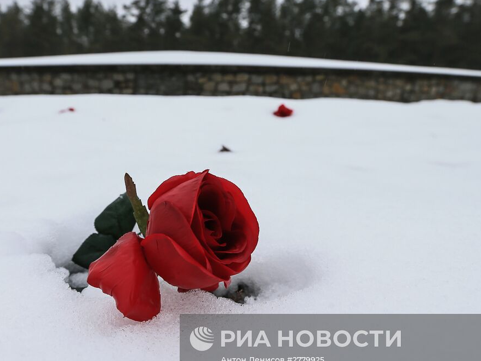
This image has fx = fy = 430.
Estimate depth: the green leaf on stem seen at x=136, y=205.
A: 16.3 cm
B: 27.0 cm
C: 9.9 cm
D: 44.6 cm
B
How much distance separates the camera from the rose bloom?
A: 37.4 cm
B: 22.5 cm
B
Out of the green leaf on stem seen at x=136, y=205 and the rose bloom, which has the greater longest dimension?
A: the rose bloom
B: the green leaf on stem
A
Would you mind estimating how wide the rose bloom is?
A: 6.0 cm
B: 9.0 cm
A
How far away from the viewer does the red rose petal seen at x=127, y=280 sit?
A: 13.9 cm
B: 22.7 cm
B
